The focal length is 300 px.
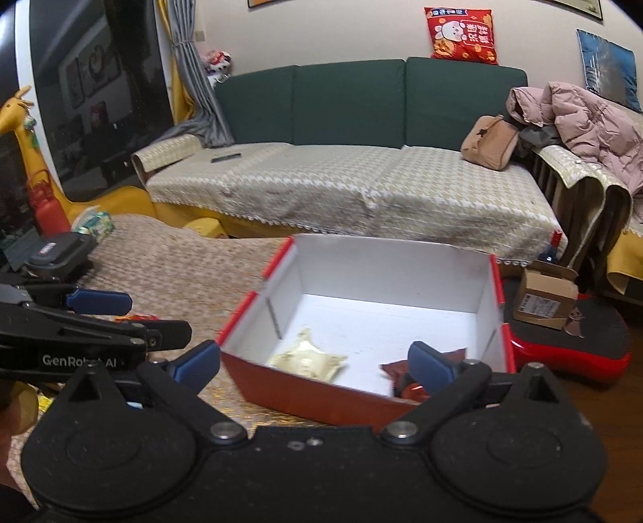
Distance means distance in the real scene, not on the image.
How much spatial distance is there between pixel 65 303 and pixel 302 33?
6.343 feet

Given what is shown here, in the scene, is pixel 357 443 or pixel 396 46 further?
pixel 396 46

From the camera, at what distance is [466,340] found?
36.8 cm

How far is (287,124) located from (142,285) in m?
1.392

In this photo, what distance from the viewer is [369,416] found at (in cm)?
24.7

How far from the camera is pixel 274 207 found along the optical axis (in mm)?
1185

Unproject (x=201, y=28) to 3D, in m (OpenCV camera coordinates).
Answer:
(-0.873, -1.859, 1.569)

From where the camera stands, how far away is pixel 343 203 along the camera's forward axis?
3.407 feet

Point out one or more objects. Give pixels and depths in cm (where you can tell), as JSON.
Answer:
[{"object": "pale yellow snack packet", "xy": [308, 359], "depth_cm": 33.6}, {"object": "dark red snack packet", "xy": [395, 368], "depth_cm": 32.0}, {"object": "dark case", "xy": [56, 253]}, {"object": "cardboard box", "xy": [547, 297], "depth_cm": 70.4}]

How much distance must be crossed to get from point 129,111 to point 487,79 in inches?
95.01

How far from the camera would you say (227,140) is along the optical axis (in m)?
1.738

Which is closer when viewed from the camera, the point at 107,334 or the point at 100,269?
the point at 107,334

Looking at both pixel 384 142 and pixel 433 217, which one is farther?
pixel 384 142

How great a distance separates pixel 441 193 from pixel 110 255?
102.4cm

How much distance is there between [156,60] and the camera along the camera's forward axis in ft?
5.130

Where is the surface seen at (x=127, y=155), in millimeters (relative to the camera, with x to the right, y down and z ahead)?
(-1415, -886, 1794)

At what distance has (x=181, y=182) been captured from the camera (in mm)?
1363

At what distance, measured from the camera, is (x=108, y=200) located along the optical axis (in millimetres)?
1338
